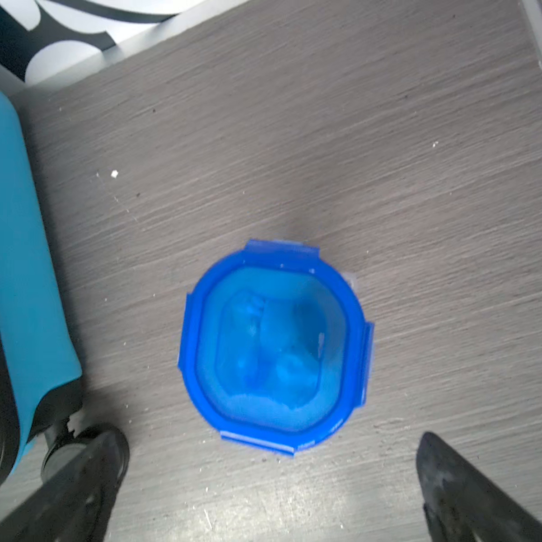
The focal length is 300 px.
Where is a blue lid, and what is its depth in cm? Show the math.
Location: (273, 347)
Opposite edges: (182, 334), (370, 359)
Span in pixels = sqrt((370 - 182)**2 + (359 - 334)**2) = 190 px
Actual span ~ 8.4 cm
Distance = focal length * actual span / span in pixels = 300 * 8.4 / 190 = 13.3 cm
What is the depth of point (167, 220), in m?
0.306
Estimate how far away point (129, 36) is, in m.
0.326
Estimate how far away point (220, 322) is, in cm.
14.0
